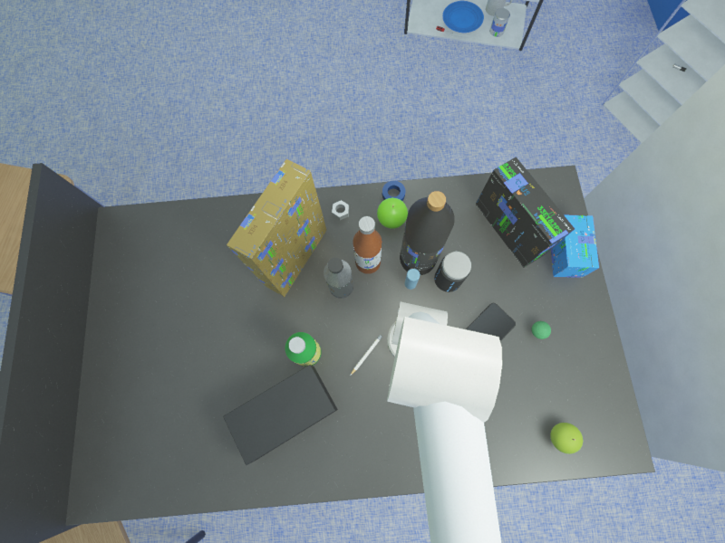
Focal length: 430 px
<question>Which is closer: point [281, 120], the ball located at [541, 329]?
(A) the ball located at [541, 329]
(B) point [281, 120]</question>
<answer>A</answer>
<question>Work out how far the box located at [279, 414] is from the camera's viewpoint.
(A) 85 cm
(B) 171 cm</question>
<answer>A</answer>
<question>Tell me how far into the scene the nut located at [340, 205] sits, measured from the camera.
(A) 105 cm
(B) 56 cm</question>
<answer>A</answer>
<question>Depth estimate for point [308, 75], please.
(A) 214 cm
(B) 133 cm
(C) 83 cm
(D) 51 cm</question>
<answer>A</answer>
